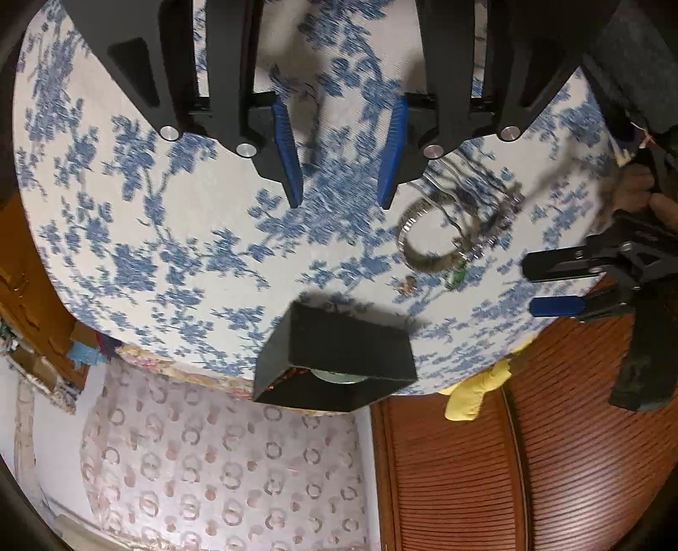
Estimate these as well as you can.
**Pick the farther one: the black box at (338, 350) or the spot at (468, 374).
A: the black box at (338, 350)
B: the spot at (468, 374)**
B

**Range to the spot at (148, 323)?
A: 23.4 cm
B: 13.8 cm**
A

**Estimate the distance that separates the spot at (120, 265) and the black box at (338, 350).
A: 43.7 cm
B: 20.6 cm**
B

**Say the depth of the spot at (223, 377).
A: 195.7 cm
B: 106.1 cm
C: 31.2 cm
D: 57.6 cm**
B

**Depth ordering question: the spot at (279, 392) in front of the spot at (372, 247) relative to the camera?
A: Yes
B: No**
B

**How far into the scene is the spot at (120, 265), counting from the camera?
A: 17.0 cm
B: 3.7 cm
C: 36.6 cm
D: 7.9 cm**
A

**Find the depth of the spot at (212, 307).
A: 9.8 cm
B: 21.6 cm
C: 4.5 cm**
B

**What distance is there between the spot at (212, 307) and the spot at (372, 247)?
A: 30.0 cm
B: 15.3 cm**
B

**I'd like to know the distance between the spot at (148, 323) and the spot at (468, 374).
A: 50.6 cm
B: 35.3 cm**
A

